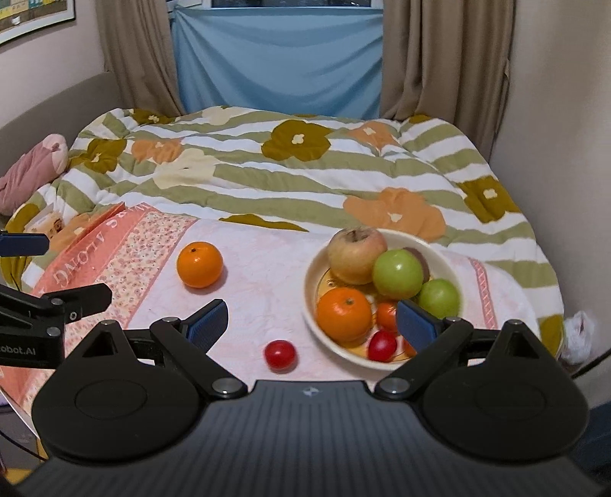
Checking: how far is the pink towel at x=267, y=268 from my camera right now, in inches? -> That's 14.6in.
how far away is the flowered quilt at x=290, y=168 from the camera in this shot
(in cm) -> Roughly 88.4cm.
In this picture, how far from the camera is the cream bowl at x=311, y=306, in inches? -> That's 11.9in.
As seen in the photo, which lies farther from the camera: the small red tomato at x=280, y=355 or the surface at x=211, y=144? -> The surface at x=211, y=144 is deeper.
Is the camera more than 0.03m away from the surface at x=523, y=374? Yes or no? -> yes
